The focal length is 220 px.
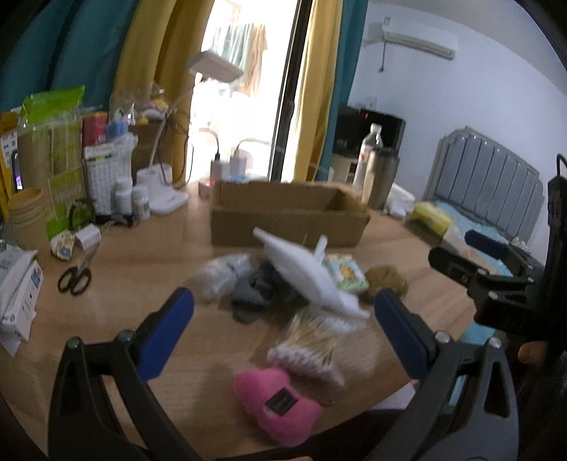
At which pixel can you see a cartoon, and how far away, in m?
(346, 273), 0.270 m

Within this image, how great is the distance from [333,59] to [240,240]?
1.211 m

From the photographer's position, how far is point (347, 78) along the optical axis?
1.429 m

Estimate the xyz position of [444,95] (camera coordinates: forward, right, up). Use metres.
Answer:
(1.400, 1.634, 1.348)

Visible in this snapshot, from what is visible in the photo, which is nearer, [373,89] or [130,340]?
[130,340]

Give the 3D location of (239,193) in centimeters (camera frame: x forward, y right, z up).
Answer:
(40.4, -8.1, 6.8)

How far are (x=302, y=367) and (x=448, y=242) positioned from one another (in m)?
0.518

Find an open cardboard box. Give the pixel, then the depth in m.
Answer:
(287, 216), 0.311 m

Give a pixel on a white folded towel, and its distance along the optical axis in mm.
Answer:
(305, 275), 206 mm

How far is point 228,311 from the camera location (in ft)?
0.741

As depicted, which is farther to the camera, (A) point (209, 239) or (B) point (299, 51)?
(B) point (299, 51)

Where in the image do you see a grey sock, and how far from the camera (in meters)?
(252, 292), 0.223 meters

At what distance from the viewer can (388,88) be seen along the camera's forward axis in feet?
5.588

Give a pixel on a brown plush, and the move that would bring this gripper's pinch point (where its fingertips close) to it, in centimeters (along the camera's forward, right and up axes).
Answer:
(383, 282), offset (13.2, 13.7, -3.6)

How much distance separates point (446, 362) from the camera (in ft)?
0.160

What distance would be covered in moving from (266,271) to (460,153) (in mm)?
2331

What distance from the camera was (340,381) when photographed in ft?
0.492

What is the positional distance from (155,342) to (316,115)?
3.939 ft

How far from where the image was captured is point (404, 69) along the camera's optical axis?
4.994 ft

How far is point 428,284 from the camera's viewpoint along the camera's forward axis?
30.6 cm

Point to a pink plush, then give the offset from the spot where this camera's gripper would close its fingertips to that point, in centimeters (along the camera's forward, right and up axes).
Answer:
(276, 404), offset (-1.1, -0.4, -9.2)

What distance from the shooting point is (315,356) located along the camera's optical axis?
0.533 ft

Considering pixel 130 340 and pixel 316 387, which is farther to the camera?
pixel 316 387
